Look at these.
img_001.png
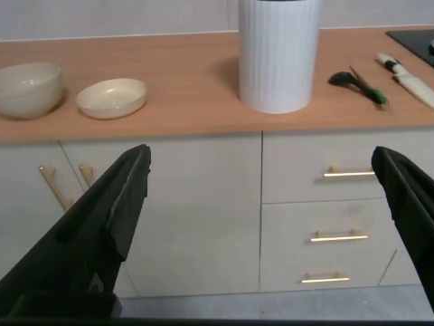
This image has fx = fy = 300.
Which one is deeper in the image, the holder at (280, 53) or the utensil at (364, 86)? the utensil
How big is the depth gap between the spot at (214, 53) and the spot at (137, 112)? 0.223 meters
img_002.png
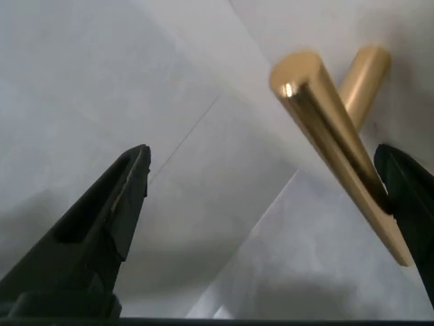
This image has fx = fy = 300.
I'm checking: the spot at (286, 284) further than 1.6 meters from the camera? nope
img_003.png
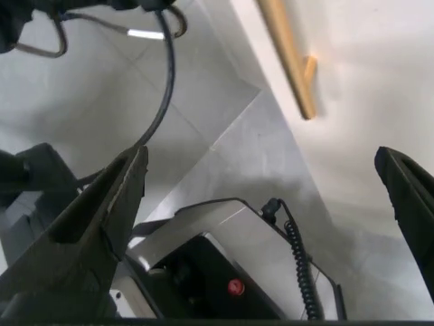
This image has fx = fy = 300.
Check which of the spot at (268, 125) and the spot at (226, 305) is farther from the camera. the spot at (268, 125)
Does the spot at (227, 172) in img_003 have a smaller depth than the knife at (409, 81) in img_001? nope
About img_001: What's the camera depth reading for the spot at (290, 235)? 0.746 meters
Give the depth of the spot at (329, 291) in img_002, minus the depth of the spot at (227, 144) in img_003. -0.262 meters
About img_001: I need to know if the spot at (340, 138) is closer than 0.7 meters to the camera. yep
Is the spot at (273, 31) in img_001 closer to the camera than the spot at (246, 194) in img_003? yep
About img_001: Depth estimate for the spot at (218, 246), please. 0.786 meters
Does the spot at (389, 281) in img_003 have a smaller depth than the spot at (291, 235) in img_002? yep
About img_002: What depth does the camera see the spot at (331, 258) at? 0.728 meters
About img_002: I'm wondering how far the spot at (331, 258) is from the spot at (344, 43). 0.668 meters
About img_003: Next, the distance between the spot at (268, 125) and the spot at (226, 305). 0.521 meters
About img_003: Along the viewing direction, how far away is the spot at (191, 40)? 0.696 meters
